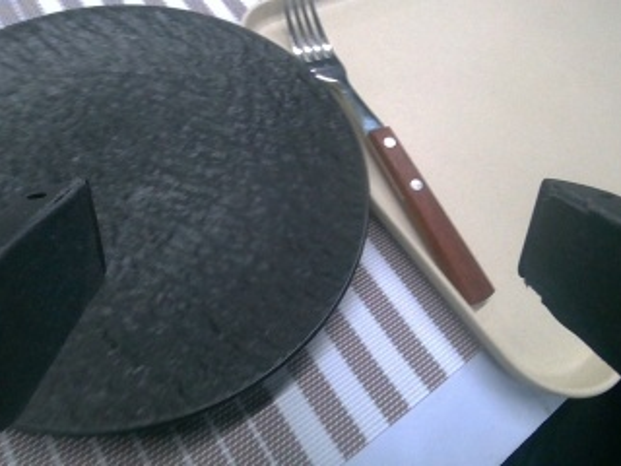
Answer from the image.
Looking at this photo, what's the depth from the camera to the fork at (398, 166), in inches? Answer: 8.5
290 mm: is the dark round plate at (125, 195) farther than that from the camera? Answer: No
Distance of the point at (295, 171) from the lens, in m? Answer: 0.199
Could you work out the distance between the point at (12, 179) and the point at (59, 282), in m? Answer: 0.142
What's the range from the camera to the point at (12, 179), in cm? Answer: 17.6
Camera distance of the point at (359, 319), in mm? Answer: 188
